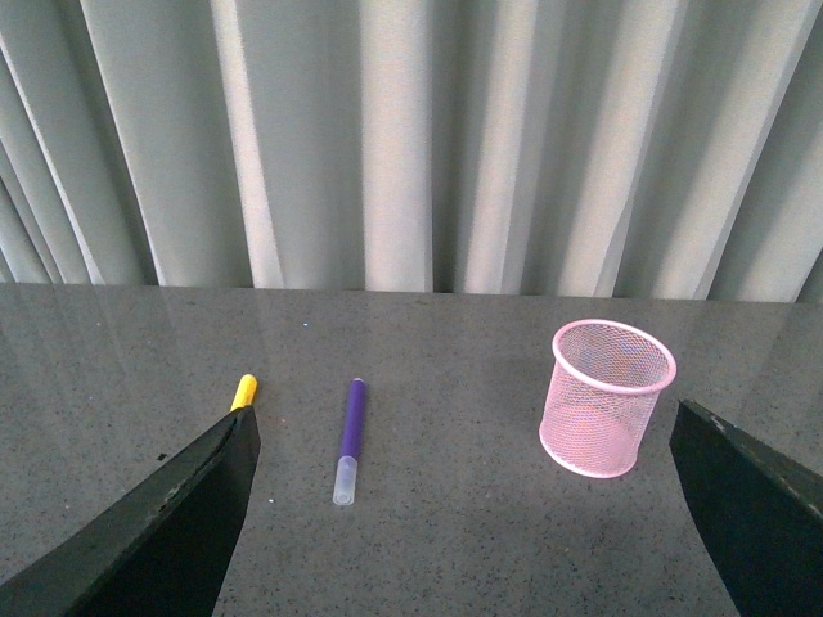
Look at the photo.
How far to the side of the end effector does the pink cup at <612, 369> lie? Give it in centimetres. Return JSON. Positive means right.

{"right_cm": 16.0}

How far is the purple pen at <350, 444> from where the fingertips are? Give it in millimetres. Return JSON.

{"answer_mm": 337}

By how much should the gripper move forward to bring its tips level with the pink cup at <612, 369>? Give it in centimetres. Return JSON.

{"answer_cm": 27.1}

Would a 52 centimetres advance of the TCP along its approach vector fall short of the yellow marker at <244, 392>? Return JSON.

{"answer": false}

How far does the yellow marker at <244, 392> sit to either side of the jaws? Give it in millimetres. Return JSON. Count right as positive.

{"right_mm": -160}

